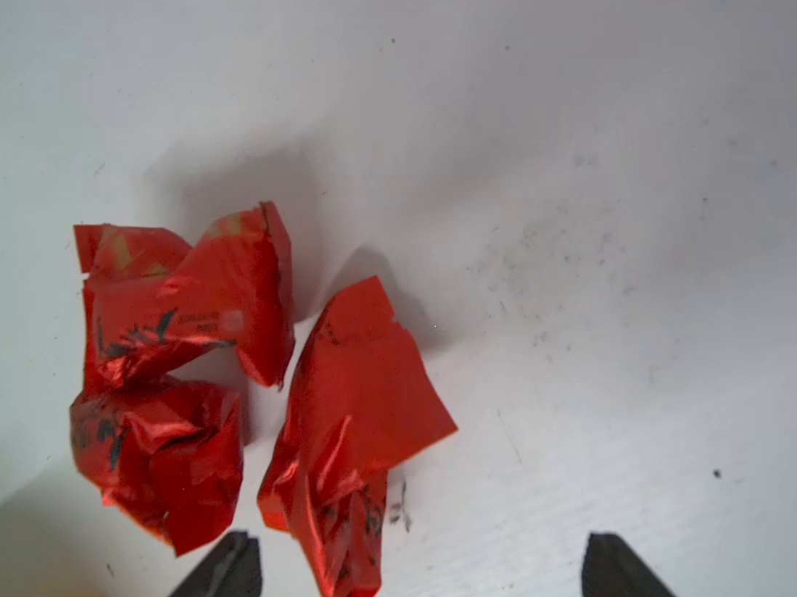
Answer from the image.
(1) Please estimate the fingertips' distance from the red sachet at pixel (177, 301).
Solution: It's 9.5 cm.
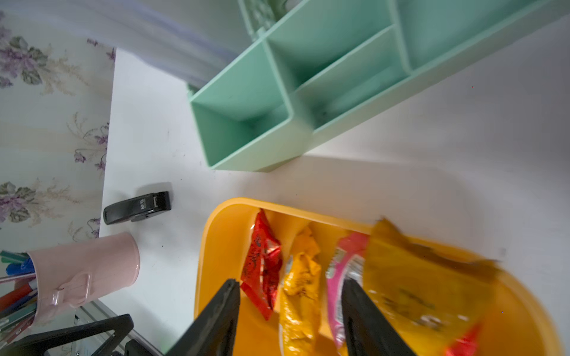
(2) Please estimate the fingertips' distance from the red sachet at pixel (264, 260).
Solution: It's 10.2 cm.
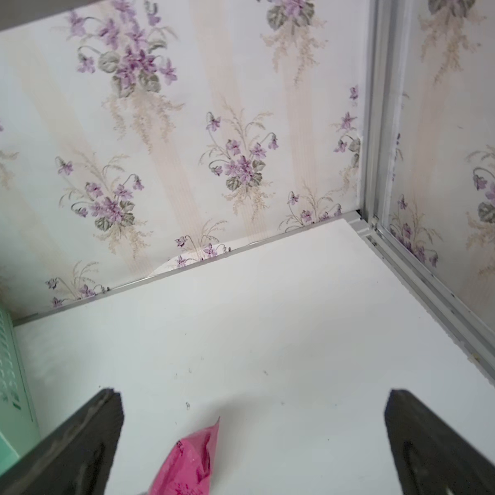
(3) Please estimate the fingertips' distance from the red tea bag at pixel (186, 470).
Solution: It's 18.1 cm.
